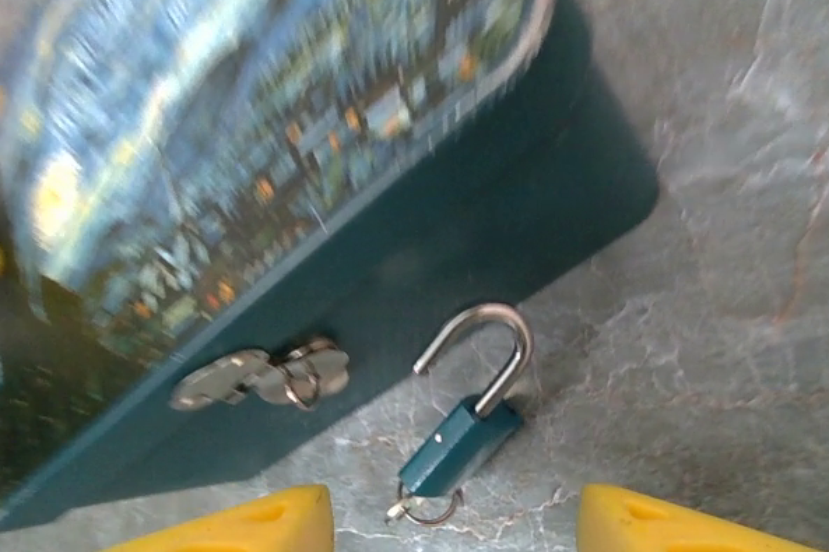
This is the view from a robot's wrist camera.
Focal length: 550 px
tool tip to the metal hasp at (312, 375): 4.2 cm
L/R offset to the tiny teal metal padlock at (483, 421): Right 0.6 cm
